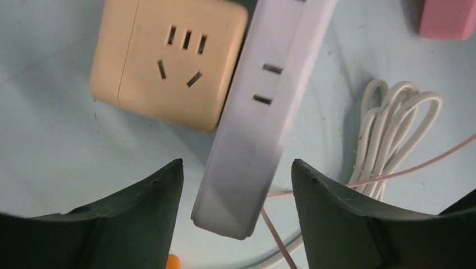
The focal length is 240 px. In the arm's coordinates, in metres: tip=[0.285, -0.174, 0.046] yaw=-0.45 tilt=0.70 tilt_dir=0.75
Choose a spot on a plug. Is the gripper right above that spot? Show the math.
Plug: pixel (169, 41)
Going straight down, the gripper lands at: (237, 165)
Gap right in the picture: about -0.037 m
Gap up in the picture: about 0.068 m
Picture right, in the arm's axes = (cos(yaw), sin(yaw)) = (cos(-0.45), sin(-0.45)) = (0.900, -0.435)
Picture up, in the arm's axes = (-sin(yaw), cos(yaw)) = (0.435, 0.900)
Move = gap right * picture right + gap up * picture up = -0.037 * (0.900, -0.435) + 0.068 * (0.435, 0.900) = (-0.004, 0.077) m
Target = tip + move = (0.285, -0.174) + (-0.004, 0.077) = (0.281, -0.097) m
Length of the move = sqrt((-0.004)^2 + 0.077^2) = 0.077 m
Lined up (within 0.02 m)? 0.077 >= 0.02, so no
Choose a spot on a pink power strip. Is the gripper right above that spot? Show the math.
Pink power strip: pixel (448, 19)
Going straight down, the gripper lands at: (237, 165)
Gap right in the picture: about 0.175 m
Gap up in the picture: about 0.098 m
Picture right, in the arm's axes = (cos(yaw), sin(yaw)) = (cos(-0.45), sin(-0.45)) = (0.900, -0.435)
Picture up, in the arm's axes = (-sin(yaw), cos(yaw)) = (0.435, 0.900)
Move = gap right * picture right + gap up * picture up = 0.175 * (0.900, -0.435) + 0.098 * (0.435, 0.900) = (0.200, 0.012) m
Target = tip + move = (0.285, -0.174) + (0.200, 0.012) = (0.485, -0.162) m
Length of the move = sqrt(0.200^2 + 0.012^2) = 0.200 m
Lined up (within 0.02 m)? 0.200 >= 0.02, so no
